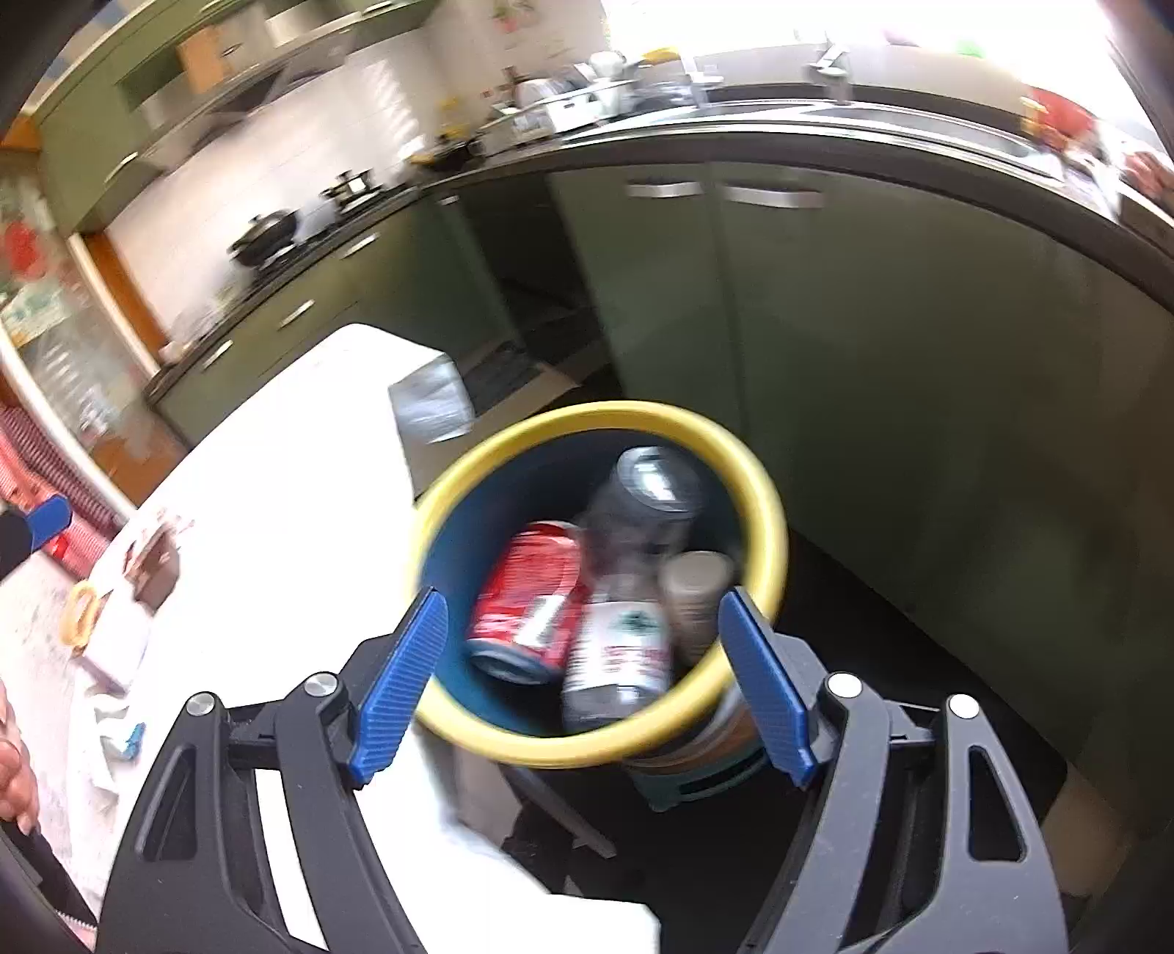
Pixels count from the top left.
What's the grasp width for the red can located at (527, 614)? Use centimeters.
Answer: 7.3 centimeters.
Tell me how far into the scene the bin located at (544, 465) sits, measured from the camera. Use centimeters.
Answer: 33.2 centimeters.
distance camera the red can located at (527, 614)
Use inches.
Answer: 11.4 inches.
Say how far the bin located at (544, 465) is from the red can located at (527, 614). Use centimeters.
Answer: 10.9 centimeters.
